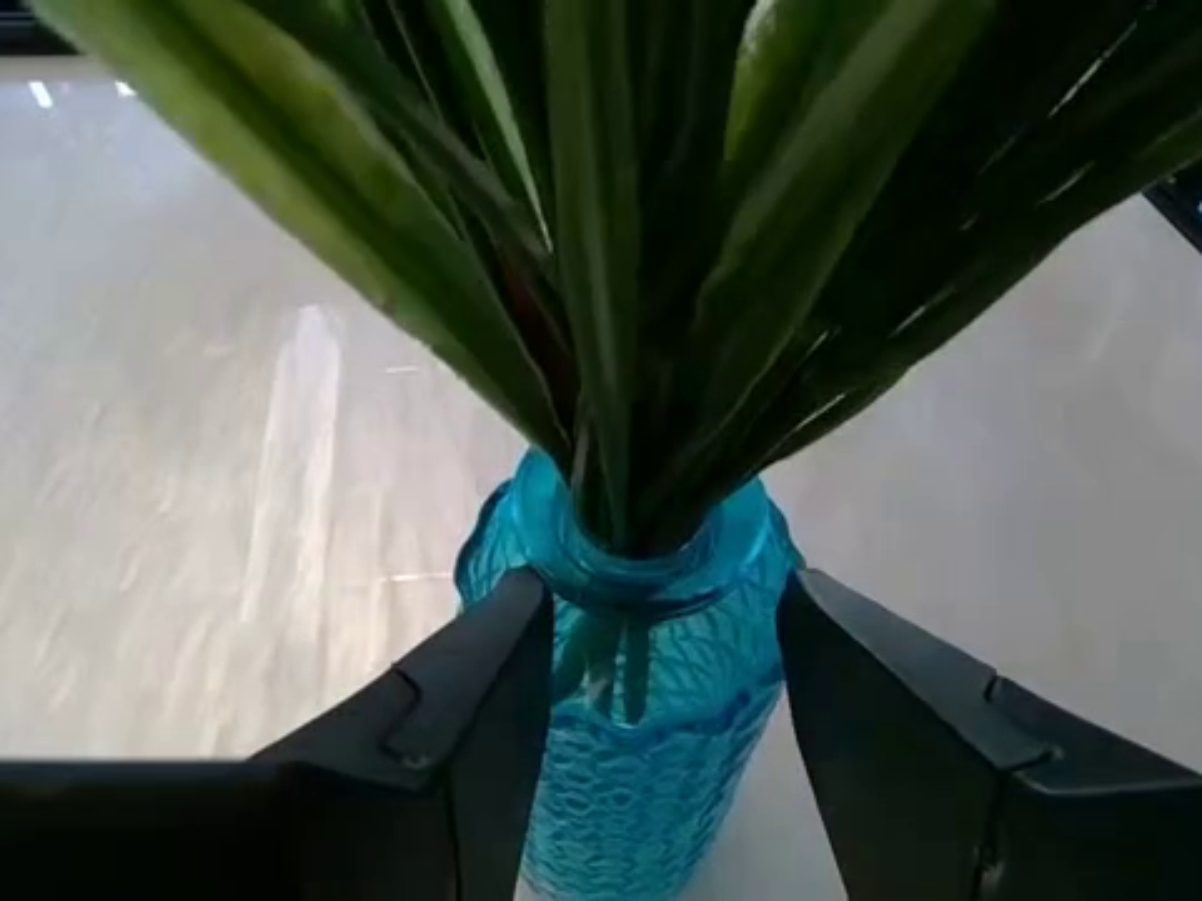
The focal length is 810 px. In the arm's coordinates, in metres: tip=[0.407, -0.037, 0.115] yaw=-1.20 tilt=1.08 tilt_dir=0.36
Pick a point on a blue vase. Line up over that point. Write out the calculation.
Blue vase: pixel (664, 671)
Spot straight below the gripper: (678, 600)
Gap right in the image ≈ -0.002 m
Gap up in the image ≈ -0.009 m
Image right, in the arm's axes = (cos(yaw), sin(yaw)) = (cos(-1.20), sin(-1.20)) = (0.362, -0.932)
Image up, in the arm's axes = (-sin(yaw), cos(yaw)) = (0.932, 0.362)
Move = gap right · image right + gap up · image up = -0.002 · (0.362, -0.932) + (-0.009) · (0.932, 0.362) = (-0.009, -0.001) m
Goal = tip + move = (0.407, -0.037) + (-0.009, -0.001) = (0.398, -0.038) m
Distance to move = √((-0.009)² + (-0.001)²) = 0.009 m
Lined up before the move (within 0.02 m)? 0.009 < 0.02, so yes
